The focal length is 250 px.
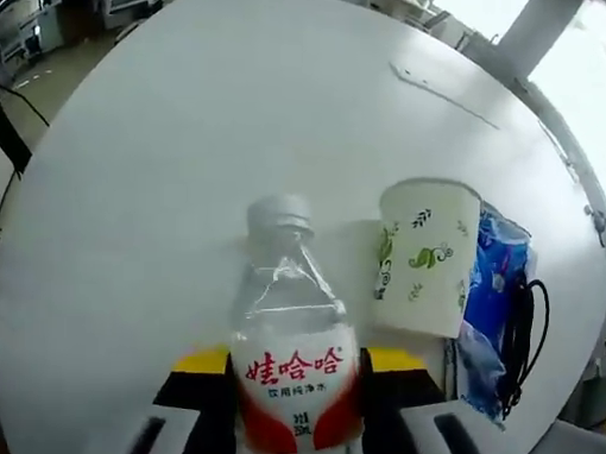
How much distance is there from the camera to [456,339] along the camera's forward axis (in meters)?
0.13

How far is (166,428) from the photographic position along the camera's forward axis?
4.5 cm

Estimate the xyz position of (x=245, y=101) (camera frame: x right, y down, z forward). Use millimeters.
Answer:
(-53, -117, 209)

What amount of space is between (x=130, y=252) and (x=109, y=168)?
7.8cm

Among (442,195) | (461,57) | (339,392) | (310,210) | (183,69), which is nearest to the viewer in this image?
(339,392)

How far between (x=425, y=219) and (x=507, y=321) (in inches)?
4.27

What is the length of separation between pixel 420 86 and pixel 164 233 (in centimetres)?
41.4

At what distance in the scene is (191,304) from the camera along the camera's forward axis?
0.413 ft

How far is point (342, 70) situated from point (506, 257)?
0.947ft

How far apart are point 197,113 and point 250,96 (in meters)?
0.05

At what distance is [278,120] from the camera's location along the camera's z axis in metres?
0.21

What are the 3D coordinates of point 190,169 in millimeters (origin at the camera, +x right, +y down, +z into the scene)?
(-80, -42, 164)

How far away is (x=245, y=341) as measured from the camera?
7.9 cm

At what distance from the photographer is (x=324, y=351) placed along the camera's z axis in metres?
0.07

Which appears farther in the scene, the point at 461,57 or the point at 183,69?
the point at 461,57

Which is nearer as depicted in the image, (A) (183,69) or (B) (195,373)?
(B) (195,373)

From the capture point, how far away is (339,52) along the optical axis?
31.2 centimetres

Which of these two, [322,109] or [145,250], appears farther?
[322,109]

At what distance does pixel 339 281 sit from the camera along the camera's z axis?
15.4 cm

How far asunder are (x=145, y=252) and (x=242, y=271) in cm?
6.3

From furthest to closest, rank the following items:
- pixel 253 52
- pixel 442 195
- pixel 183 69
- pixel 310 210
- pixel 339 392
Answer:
pixel 253 52 → pixel 183 69 → pixel 310 210 → pixel 442 195 → pixel 339 392

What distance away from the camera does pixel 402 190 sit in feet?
0.43

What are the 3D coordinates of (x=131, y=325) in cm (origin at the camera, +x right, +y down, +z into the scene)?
(-9.8, 5.5, 11.0)
